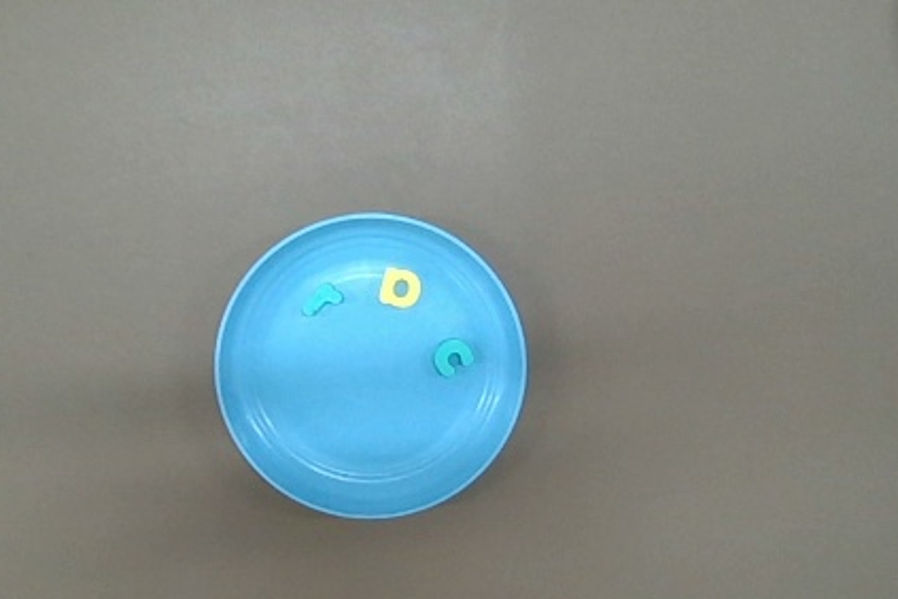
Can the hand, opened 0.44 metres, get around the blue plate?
yes
